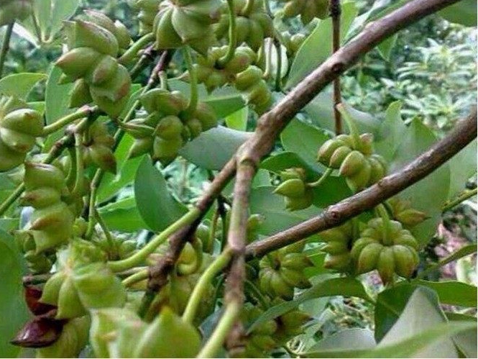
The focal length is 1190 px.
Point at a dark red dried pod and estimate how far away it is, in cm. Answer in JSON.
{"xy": [39, 332], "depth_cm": 42.7}
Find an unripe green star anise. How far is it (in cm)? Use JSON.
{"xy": [96, 63], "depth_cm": 48.4}
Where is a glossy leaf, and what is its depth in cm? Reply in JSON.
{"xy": [428, 185], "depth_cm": 55.0}
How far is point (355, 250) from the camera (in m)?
0.510
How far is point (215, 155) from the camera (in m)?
0.584
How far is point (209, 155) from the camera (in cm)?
58.4
